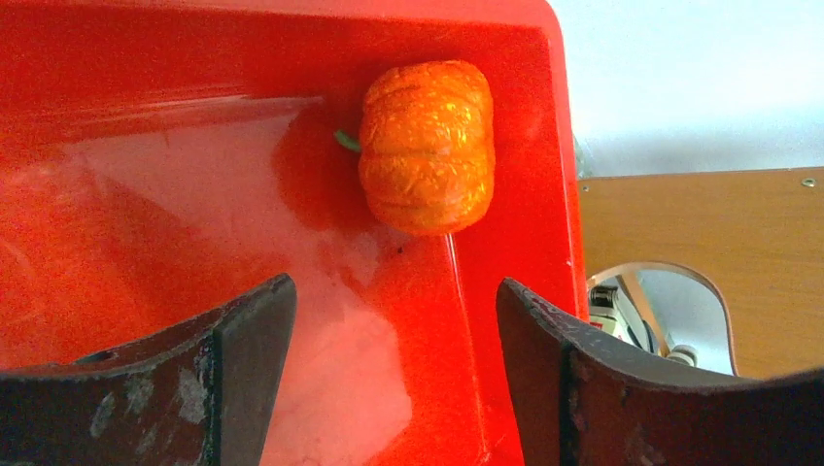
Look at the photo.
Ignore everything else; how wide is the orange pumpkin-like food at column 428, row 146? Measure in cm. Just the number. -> 5.4
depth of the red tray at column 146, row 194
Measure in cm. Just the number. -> 14.4
